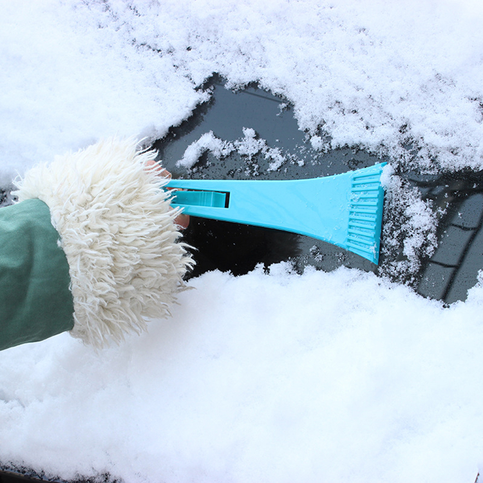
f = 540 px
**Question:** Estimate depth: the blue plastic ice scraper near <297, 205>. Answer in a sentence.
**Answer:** The camera is separated from the blue plastic ice scraper near <297, 205> by 53.4 cm.

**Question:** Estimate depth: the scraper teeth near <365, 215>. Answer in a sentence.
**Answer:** The camera is separated from the scraper teeth near <365, 215> by 52.1 cm.

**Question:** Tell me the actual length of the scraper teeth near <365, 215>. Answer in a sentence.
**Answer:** The longest visible dimension of the scraper teeth near <365, 215> is 7.9 cm.

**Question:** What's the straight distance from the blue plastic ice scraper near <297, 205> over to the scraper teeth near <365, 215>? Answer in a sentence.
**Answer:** A string stretched from the blue plastic ice scraper near <297, 205> to the scraper teeth near <365, 215> would measure 6.7 cm.

